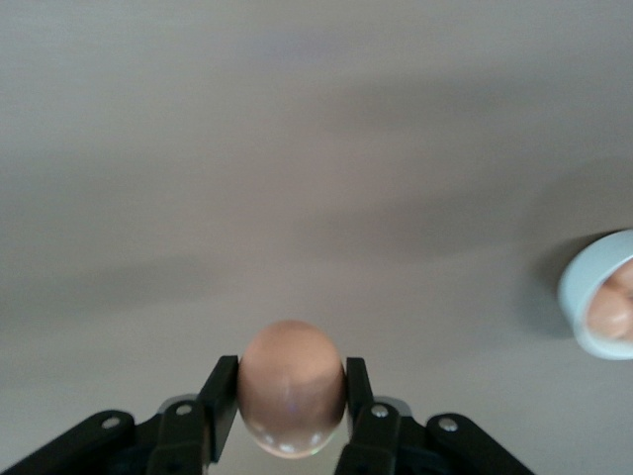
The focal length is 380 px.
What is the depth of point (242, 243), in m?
0.318
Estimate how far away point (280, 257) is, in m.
0.326
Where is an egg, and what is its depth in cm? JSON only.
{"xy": [609, 314], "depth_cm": 30.8}
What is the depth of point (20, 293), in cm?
32.7
